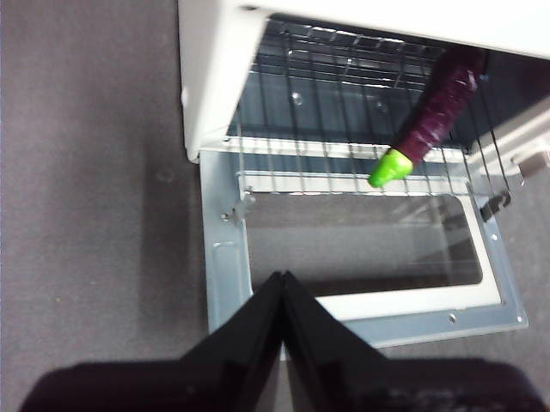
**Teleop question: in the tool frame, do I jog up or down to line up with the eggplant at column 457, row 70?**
up

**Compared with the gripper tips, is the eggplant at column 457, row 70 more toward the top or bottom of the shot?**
top

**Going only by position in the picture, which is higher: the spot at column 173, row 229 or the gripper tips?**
the spot at column 173, row 229

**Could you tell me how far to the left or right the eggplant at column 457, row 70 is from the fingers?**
14.4 cm right

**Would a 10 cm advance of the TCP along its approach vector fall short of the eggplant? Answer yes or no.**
yes

